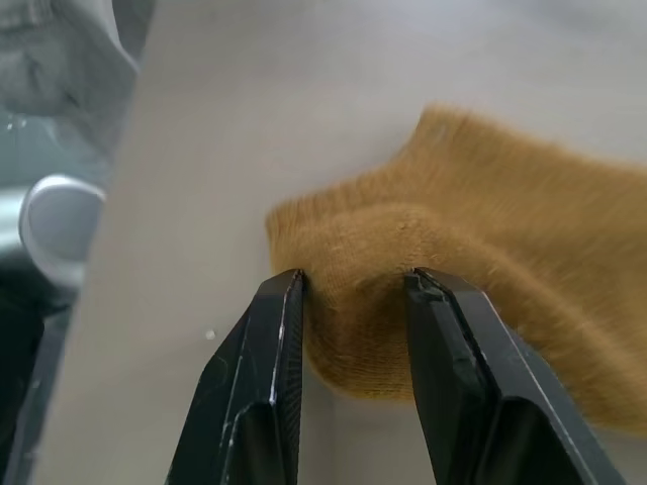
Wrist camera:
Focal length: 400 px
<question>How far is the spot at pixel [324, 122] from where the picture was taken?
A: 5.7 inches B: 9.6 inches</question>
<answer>A</answer>
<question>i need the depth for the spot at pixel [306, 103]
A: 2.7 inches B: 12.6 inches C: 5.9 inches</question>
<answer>C</answer>
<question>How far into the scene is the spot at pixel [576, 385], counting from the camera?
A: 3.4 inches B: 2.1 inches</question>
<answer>A</answer>
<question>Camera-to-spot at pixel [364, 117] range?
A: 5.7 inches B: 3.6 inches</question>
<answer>A</answer>
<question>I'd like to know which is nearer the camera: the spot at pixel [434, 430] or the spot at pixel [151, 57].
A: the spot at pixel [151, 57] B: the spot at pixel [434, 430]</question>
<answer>B</answer>
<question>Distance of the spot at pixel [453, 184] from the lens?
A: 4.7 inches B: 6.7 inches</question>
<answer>A</answer>
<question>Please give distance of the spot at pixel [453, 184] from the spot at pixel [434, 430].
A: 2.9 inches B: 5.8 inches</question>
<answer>A</answer>
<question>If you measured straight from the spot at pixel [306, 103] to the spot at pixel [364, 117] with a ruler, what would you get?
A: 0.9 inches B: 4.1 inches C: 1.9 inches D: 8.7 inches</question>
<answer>A</answer>
